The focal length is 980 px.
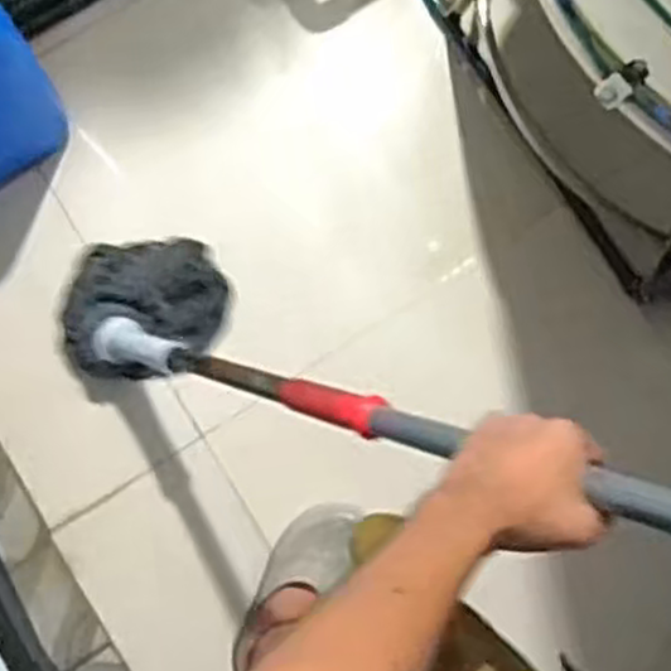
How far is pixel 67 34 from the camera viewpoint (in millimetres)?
1374

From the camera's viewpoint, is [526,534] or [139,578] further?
[139,578]

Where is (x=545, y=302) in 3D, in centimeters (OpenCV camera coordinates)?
(29.8, -5.0, 140.0)

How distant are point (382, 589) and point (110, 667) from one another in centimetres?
91.9

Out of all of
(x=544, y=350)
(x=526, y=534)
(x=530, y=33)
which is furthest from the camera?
(x=544, y=350)

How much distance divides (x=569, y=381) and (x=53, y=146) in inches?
31.32

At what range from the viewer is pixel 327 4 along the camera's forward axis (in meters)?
1.386

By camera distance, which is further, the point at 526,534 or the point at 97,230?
the point at 97,230

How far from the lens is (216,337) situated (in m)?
1.321

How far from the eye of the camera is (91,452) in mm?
1314

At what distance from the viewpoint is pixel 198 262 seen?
1324 millimetres

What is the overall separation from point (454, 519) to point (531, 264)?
36.10 inches

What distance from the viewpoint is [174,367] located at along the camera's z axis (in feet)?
3.619

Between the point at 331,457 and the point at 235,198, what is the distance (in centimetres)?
37.7

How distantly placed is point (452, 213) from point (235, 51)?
393 mm

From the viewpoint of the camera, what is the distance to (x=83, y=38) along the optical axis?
1.376 meters

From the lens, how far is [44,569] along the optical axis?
4.233 feet

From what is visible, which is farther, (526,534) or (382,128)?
(382,128)

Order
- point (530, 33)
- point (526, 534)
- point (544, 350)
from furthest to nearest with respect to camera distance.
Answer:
1. point (544, 350)
2. point (530, 33)
3. point (526, 534)

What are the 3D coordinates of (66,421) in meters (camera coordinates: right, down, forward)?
(-0.361, 0.113, 1.317)

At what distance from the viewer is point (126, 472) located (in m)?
1.310

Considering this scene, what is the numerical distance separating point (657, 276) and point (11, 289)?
0.866m

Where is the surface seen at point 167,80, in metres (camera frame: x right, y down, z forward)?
(-0.243, -0.370, 1.381)
